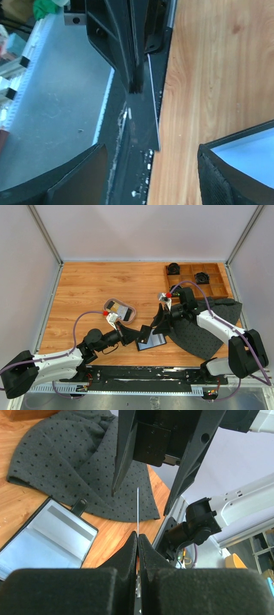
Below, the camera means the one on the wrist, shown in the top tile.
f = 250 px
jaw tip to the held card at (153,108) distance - 47 millimetres
